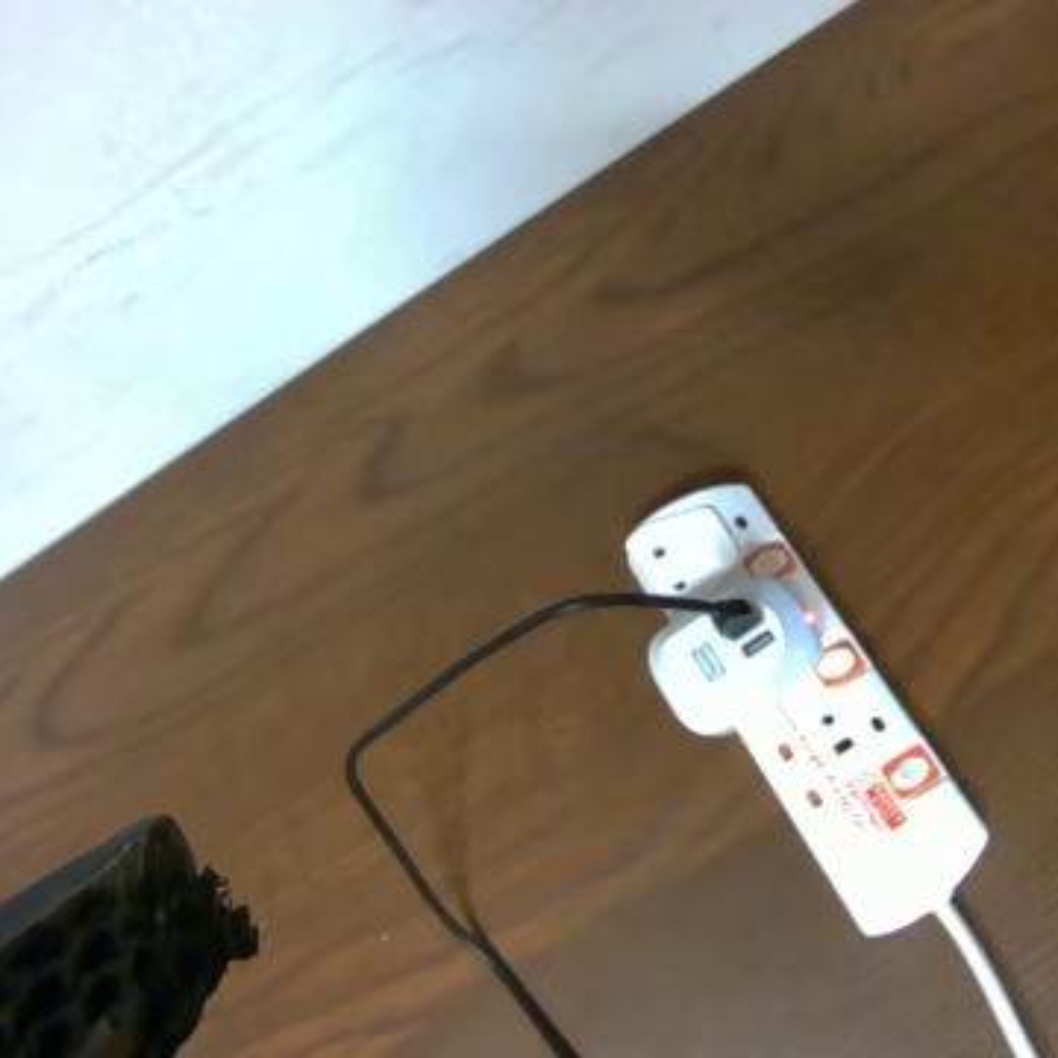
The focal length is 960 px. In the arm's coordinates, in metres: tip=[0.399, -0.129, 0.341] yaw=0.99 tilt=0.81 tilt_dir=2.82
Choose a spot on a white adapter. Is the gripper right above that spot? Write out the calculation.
White adapter: pixel (768, 677)
Going straight down, the gripper lands at: (851, 872)
Error right in the picture: about -0.028 m
Error up in the picture: about 0.076 m
Picture right, in the arm's axes = (cos(yaw), sin(yaw)) = (cos(0.99), sin(0.99)) = (0.549, 0.836)
Picture up, in the arm's axes = (-sin(yaw), cos(yaw)) = (-0.836, 0.549)
Move = error right * picture right + error up * picture up = -0.028 * (0.549, 0.836) + 0.076 * (-0.836, 0.549) = (-0.079, 0.018) m
New position = tip + move = (0.399, -0.129) + (-0.079, 0.018) = (0.320, -0.111) m
Length of the move = sqrt((-0.079)^2 + 0.018^2) = 0.081 m
Lined up (within 0.02 m)? 0.081 >= 0.02, so no
